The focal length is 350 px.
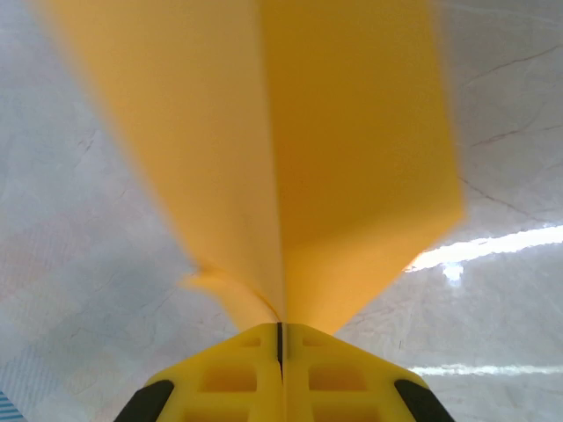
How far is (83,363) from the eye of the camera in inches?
11.89

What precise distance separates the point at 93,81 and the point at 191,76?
5.3cm

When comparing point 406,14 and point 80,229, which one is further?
point 80,229

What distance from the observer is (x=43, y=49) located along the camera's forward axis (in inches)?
5.93

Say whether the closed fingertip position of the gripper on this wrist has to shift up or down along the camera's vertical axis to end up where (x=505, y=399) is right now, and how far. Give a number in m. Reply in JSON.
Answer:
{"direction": "down", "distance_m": 0.033}

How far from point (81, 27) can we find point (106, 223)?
97mm

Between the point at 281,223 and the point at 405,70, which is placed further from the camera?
the point at 281,223

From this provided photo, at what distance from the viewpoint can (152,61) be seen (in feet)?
0.417

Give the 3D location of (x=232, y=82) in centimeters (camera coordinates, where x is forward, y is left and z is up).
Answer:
(11.8, 1.5, 4.4)

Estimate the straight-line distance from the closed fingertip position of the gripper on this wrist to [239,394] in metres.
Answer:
0.036

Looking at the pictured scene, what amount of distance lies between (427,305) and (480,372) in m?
0.033

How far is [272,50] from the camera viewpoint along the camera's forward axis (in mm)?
104

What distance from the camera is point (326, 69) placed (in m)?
0.098

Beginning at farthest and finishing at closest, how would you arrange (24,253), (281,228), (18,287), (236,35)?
1. (18,287)
2. (24,253)
3. (281,228)
4. (236,35)

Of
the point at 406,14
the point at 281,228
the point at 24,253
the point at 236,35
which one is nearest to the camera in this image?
the point at 406,14

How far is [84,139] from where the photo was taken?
0.165 metres

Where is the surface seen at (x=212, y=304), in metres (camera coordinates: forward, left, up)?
(0.178, 0.033, -0.048)

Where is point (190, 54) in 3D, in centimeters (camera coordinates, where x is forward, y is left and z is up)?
(12.0, 3.0, 5.5)

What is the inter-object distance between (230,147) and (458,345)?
110mm

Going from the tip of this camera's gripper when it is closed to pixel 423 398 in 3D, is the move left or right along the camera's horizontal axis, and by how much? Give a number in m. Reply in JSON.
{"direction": "right", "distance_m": 0.023}

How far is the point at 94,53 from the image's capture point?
0.138 metres

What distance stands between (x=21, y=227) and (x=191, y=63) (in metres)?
0.197

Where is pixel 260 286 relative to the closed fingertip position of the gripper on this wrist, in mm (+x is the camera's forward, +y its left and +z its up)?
(61, 9, 2)

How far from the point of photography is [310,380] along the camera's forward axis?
69mm

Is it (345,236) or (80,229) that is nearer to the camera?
(345,236)

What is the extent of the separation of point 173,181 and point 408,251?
99 millimetres

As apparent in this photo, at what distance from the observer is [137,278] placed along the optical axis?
19.9 centimetres
